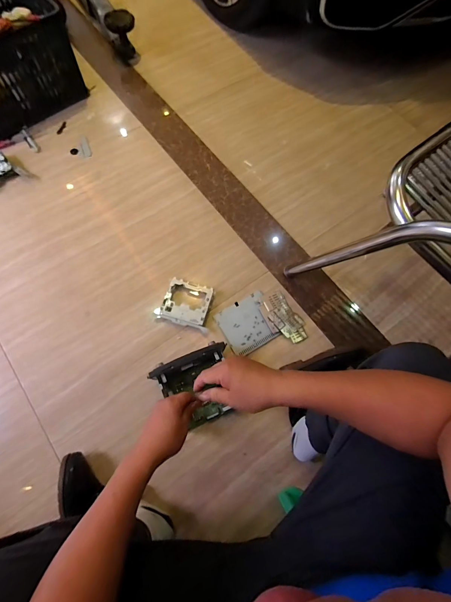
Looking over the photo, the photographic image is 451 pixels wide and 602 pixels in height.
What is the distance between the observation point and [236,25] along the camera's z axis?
142.1 cm

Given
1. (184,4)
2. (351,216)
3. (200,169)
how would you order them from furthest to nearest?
(184,4), (200,169), (351,216)

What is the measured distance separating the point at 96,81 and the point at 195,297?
44.80 inches

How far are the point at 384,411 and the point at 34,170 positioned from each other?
132.0cm

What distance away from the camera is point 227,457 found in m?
0.80

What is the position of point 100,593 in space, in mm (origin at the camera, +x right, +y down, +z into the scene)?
(-136, 318, 319)

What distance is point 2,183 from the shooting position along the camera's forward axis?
1.06 m

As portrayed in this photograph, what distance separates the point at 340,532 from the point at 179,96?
1598mm

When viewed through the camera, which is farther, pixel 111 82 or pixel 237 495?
pixel 111 82

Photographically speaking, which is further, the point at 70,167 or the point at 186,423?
the point at 70,167

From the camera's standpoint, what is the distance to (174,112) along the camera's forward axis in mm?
1238

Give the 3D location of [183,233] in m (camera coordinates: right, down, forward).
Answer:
(-0.147, -0.237, 1.025)

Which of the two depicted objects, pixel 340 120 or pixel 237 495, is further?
pixel 340 120

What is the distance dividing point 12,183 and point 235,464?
121.8 cm

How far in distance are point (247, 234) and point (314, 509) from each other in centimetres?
82.0

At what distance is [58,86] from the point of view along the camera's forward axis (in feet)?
3.85

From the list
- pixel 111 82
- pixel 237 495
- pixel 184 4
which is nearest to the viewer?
pixel 237 495

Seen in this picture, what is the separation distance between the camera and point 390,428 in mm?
360

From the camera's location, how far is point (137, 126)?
1201 mm

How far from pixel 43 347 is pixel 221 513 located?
2.233ft

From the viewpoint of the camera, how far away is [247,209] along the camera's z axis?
1089 millimetres

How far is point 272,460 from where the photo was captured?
31.51 inches

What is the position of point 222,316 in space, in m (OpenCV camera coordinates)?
(-0.010, 0.049, 0.934)
